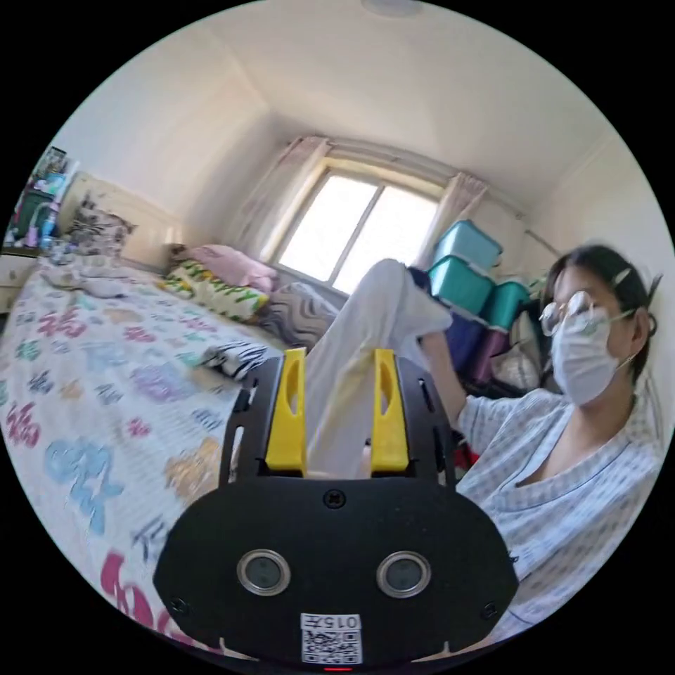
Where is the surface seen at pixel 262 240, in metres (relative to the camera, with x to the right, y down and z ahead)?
(-0.802, -1.077, 1.783)

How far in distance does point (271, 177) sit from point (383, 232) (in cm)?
145.4

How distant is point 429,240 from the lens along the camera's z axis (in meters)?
1.392

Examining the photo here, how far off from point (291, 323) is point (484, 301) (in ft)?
4.125

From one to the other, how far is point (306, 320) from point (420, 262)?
101.2cm

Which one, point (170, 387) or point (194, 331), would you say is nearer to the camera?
point (170, 387)

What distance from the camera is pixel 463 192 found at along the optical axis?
1.276 m

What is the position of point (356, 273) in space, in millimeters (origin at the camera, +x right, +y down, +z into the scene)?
(157, -706, 1878)

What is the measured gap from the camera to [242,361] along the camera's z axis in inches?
21.61

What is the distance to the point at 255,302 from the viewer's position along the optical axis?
1328 millimetres

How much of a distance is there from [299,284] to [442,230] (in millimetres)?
1279

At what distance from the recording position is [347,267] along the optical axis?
189.4 cm

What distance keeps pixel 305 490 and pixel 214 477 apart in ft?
1.054

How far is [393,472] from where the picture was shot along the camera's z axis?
0.060 m

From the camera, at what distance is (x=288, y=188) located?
1.676 metres

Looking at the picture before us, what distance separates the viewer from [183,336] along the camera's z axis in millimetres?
625

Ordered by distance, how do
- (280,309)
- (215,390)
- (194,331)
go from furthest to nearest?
(280,309) > (194,331) > (215,390)

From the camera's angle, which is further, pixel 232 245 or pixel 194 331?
pixel 232 245

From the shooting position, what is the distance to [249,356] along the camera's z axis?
576 mm

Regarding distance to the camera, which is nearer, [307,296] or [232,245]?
[307,296]

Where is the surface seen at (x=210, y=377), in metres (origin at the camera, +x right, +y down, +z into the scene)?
(-0.382, 0.096, 0.504)

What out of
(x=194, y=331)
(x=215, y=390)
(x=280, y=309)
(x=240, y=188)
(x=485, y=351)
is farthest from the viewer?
(x=240, y=188)

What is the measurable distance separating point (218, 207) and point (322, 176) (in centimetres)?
132.1
